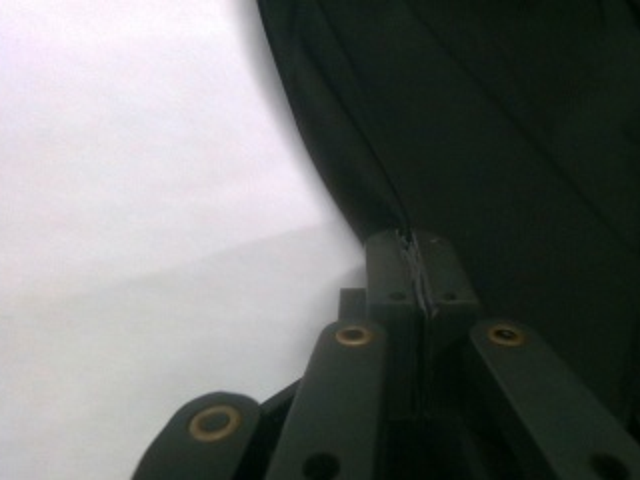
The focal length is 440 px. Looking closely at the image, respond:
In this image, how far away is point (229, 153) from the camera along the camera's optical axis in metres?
0.117

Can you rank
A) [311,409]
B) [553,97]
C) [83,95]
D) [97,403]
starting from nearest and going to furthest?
1. [311,409]
2. [97,403]
3. [83,95]
4. [553,97]

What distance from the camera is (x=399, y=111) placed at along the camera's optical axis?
0.397 feet

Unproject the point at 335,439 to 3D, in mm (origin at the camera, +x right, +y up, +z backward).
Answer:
(2, -24, -52)

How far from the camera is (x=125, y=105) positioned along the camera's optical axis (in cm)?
11.5

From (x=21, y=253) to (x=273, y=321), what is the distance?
0.181 feet

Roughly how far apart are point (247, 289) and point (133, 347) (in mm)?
27

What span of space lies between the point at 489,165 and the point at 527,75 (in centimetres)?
5.5

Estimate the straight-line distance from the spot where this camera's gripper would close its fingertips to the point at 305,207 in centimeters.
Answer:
3.0

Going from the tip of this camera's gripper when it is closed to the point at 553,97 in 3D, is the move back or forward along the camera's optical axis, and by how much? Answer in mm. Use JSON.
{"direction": "forward", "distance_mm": 42}

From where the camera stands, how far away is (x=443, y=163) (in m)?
0.118

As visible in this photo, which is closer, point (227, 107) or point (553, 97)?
point (227, 107)

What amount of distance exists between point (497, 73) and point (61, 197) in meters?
0.136

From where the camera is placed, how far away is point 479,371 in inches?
2.63

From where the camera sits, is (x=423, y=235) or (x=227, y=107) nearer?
(x=423, y=235)

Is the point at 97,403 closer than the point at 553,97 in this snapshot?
Yes

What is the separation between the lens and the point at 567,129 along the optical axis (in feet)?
0.495

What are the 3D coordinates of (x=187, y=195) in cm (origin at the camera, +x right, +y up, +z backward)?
(-3.2, 1.1, -11.1)

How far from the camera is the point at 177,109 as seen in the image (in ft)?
0.386

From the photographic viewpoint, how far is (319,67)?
114mm

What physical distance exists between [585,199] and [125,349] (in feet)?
0.455

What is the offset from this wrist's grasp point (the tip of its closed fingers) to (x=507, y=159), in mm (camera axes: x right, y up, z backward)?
(37, 33, -18)

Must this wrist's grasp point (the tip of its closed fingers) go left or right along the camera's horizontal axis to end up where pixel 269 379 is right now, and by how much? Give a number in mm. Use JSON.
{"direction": "left", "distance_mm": 32}

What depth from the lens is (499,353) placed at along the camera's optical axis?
6.5 cm

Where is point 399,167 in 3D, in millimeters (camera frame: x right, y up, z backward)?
(21, 19, -111)

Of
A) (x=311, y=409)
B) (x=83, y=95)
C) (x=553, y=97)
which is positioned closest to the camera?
(x=311, y=409)

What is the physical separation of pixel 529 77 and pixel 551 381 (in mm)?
133
